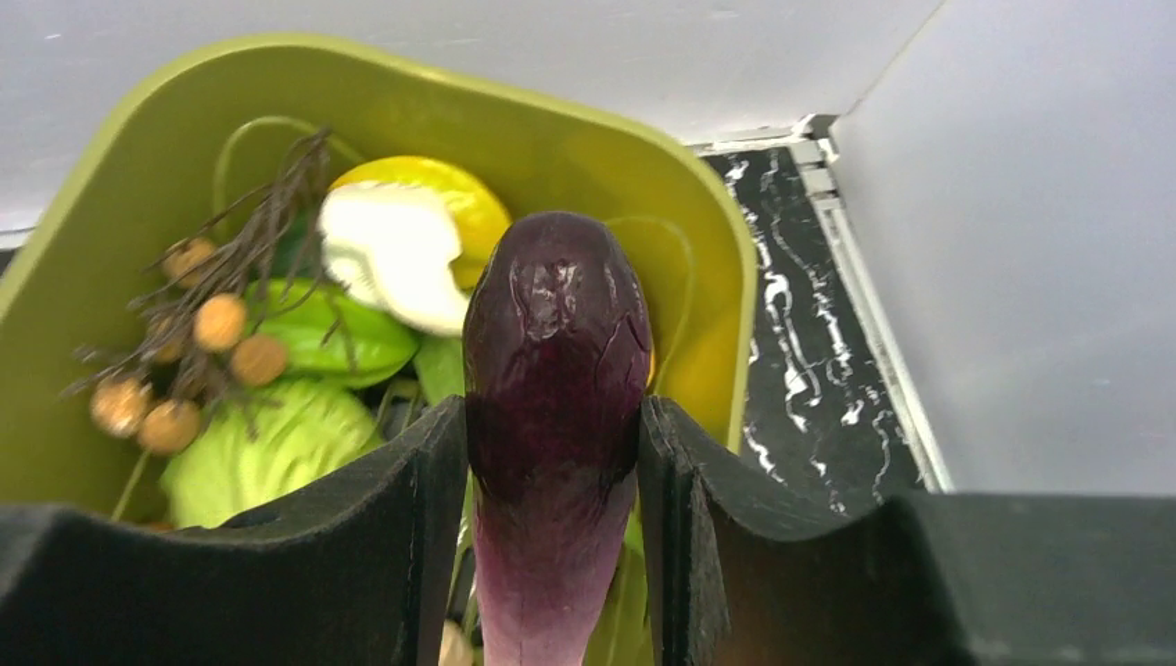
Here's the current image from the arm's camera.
Prompt: Ignore everything else; how wide is the cream-white mushroom seen at (x=386, y=221)? Answer in a sentence.
Response: The real width of the cream-white mushroom seen at (x=386, y=221) is roughly 6.6 centimetres.

Prompt: Tell me which of the eggplant seen at (x=556, y=336) and the green cabbage seen at (x=235, y=472) is more distant from the lens. Answer in a sentence.
Response: Of the eggplant seen at (x=556, y=336) and the green cabbage seen at (x=235, y=472), the camera is farther from the green cabbage.

Prompt: Please determine how far apart the eggplant seen at (x=556, y=336) and the green cabbage seen at (x=235, y=472) are. Answer in a sentence.
Response: Measured point to point, the eggplant seen at (x=556, y=336) and the green cabbage seen at (x=235, y=472) are 21.0 centimetres apart.

